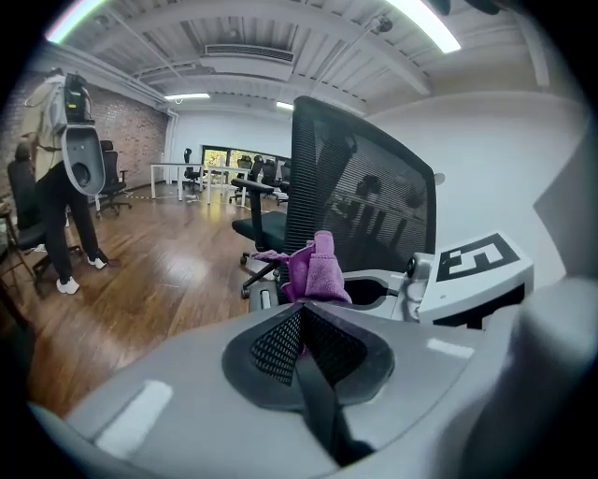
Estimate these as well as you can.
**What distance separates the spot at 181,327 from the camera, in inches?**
approx. 22.2 in

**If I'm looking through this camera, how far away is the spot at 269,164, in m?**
approx. 3.968 m

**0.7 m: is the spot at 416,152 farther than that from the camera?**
yep

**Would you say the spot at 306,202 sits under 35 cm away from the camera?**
yep

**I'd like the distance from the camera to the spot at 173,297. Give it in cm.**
approx. 69.9 cm

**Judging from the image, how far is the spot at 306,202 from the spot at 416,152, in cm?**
approx. 258.1 cm

